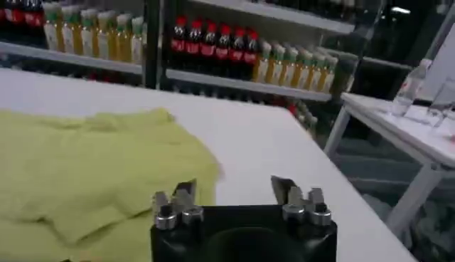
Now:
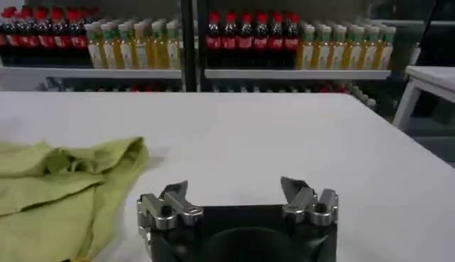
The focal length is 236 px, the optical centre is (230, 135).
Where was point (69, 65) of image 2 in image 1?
[19, 41]
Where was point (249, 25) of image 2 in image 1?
[213, 35]
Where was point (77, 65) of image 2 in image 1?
[29, 43]
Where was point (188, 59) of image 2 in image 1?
[150, 56]
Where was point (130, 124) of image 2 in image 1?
[80, 110]
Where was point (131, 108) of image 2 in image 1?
[83, 95]
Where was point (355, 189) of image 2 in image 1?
[264, 183]
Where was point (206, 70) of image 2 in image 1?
[168, 70]
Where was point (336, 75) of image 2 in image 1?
[286, 92]
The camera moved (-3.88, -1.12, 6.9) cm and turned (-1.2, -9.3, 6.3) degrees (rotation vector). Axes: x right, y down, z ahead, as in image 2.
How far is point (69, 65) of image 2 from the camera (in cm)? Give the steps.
Same point in image 1: (19, 41)
Lens distortion: small
Without the rotation = (19, 41) rotated by (1.2, 9.3, -6.3) degrees = (71, 66)
Parallax in x = 71 - 69 = 2 px, too small to triangulate
Estimated depth ≈ 112.1 cm
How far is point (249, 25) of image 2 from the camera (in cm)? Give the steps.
Same point in image 1: (213, 35)
Lens distortion: small
Without the rotation = (213, 35) rotated by (1.2, 9.3, -6.3) degrees = (240, 30)
Parallax in x = 240 - 249 = -9 px, too small to triangulate
Estimated depth ≈ 105.9 cm
